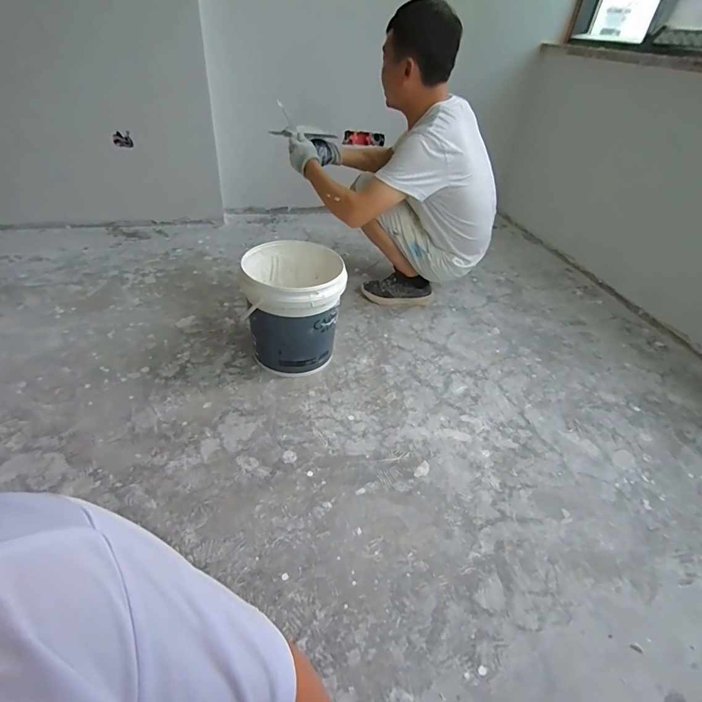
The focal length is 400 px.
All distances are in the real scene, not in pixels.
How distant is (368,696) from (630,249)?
2033 millimetres

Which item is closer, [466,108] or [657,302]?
[466,108]

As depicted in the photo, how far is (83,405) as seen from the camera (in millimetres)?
1088

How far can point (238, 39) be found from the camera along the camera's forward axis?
168.4 centimetres

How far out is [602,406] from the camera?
127.6 centimetres

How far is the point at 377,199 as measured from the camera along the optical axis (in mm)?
1192

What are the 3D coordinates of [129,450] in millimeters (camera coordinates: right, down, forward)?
(-553, 248, 992)

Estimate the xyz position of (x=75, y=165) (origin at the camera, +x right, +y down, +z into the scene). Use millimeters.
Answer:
(-1228, -826, 1768)

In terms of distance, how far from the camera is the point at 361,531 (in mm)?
889

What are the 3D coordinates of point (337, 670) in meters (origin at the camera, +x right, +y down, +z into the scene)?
(-0.024, 0.563, 0.699)

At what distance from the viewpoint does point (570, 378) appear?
1376 millimetres

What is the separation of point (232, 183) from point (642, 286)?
2077 mm

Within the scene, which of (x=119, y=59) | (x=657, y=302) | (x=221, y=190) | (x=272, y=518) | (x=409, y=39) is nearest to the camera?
(x=272, y=518)

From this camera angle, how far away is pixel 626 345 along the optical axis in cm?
155.2

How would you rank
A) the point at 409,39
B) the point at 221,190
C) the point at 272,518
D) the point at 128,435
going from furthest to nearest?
the point at 221,190 → the point at 409,39 → the point at 128,435 → the point at 272,518

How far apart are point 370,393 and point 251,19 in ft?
5.28

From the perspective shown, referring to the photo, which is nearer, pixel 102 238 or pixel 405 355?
pixel 405 355

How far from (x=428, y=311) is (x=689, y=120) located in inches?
49.72

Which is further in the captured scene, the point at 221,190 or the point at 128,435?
the point at 221,190

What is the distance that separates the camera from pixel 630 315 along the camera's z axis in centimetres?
173.8

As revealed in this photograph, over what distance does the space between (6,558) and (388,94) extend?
1.48 meters

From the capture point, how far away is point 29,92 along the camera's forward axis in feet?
4.83

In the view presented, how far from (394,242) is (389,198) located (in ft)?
0.84
